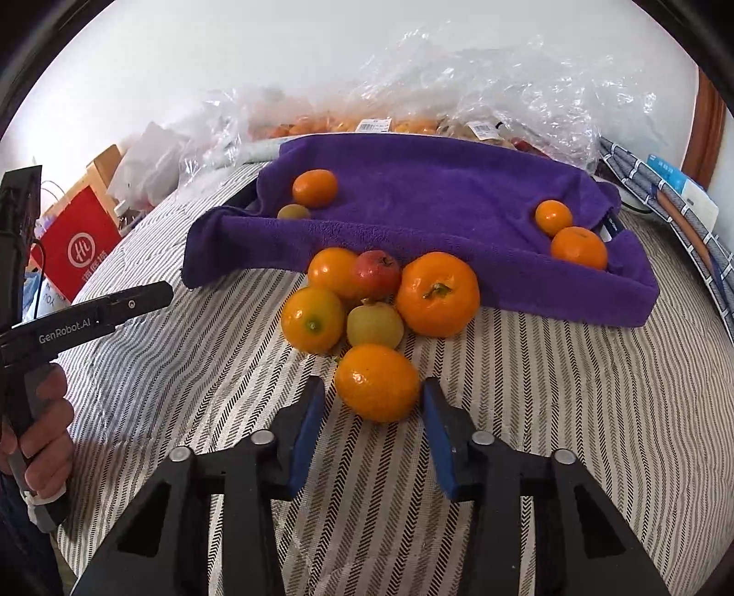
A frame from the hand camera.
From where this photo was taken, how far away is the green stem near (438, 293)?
Its depth is about 12.2 cm.
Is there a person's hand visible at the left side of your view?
Yes, part of a hand can be seen at the left edge, holding a black device.
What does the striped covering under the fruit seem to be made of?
It seems to be made of woven fabric.
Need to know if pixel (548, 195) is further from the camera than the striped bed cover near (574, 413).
yep
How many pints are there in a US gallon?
There are 8 pints in a US gallon.
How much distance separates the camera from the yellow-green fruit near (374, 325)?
Estimated at 12.8 cm.
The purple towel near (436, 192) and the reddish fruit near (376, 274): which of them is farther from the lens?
I'd go with the purple towel.
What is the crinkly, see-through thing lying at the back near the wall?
It is clear plastic packaging.
